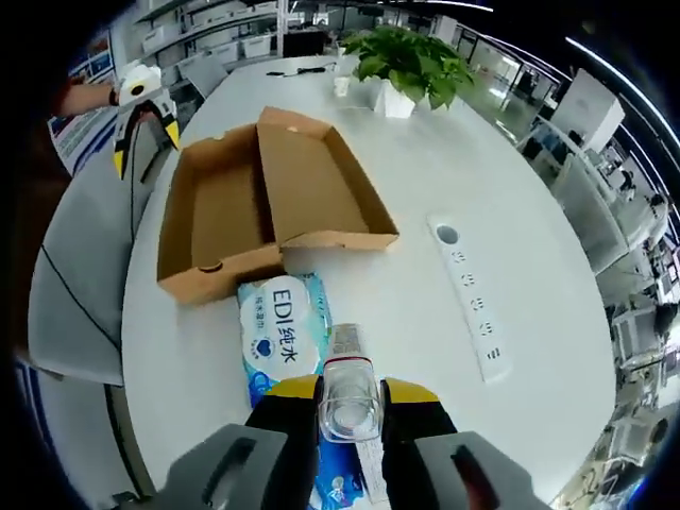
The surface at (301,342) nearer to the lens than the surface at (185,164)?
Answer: Yes.
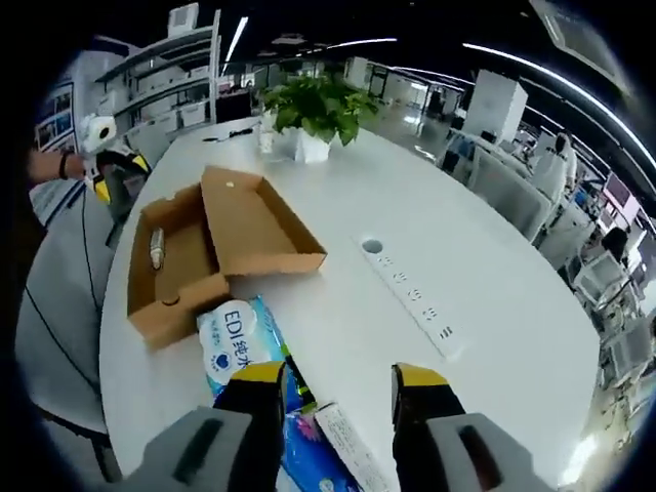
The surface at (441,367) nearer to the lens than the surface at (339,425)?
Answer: No.
